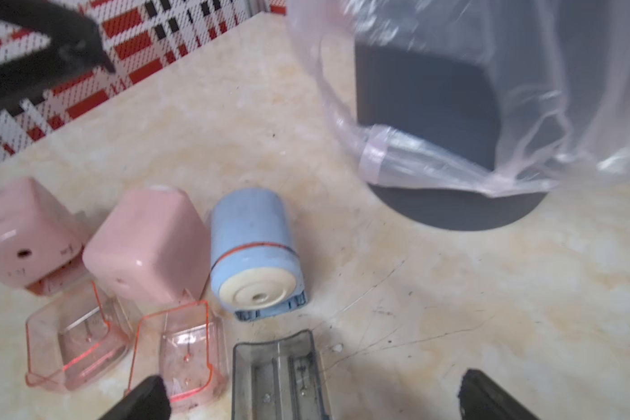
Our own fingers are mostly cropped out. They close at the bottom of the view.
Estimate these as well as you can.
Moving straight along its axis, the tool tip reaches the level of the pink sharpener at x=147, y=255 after 11 centimetres.
